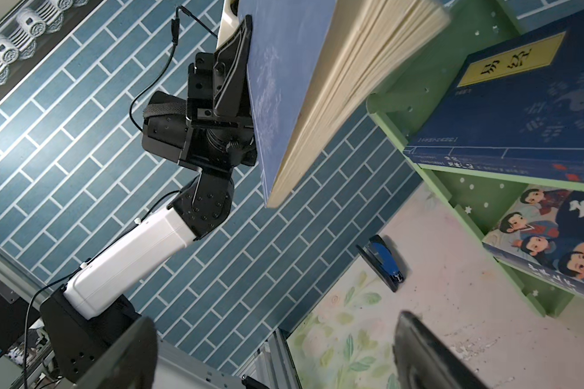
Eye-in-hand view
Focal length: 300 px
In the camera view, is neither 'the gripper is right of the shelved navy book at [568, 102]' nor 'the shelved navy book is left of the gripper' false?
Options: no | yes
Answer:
no
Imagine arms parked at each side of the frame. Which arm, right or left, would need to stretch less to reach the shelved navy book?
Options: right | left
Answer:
right
